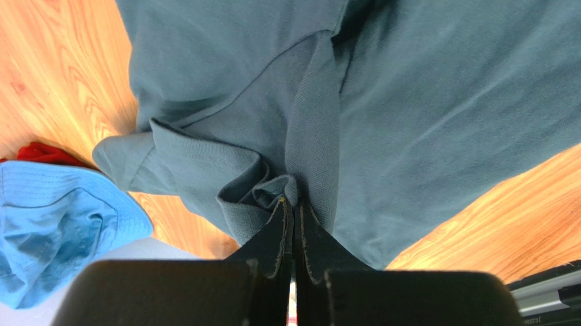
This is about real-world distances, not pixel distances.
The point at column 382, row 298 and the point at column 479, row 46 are 13.1 cm apart.
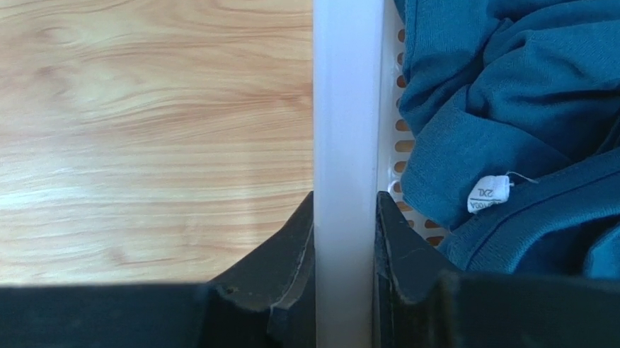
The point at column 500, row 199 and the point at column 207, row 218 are 12.2 cm apart.
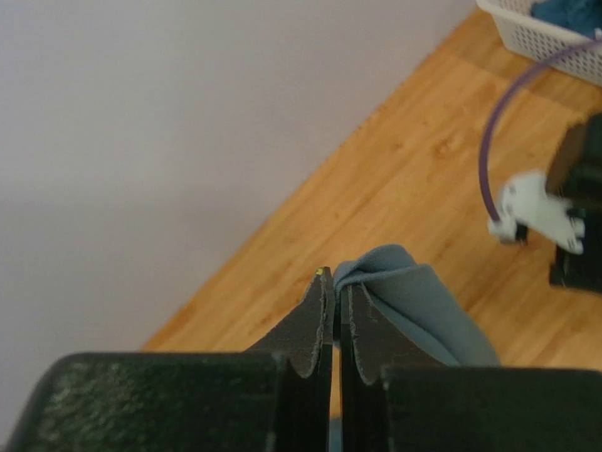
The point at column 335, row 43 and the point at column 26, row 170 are 40.3 cm apart.
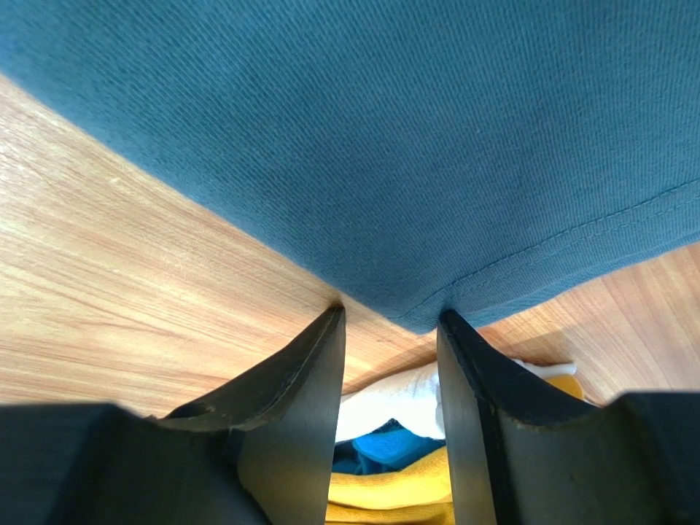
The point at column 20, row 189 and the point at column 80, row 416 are 7.9 cm apart.
